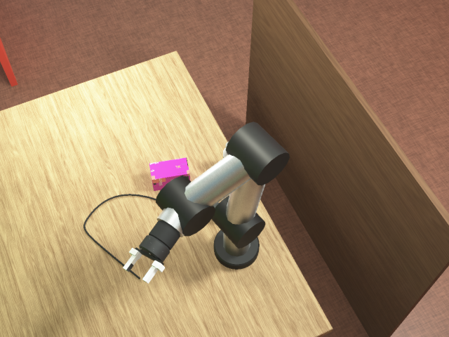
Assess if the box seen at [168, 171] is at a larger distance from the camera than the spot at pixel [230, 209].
yes

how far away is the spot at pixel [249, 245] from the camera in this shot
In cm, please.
186cm

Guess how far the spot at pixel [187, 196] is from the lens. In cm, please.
155cm

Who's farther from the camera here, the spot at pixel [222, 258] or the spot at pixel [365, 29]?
the spot at pixel [365, 29]

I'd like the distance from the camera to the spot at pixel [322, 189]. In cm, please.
237cm

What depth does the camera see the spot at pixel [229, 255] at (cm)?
187cm

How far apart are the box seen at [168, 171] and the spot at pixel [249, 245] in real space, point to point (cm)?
35cm

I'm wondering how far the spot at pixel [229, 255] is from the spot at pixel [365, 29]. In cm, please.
194cm

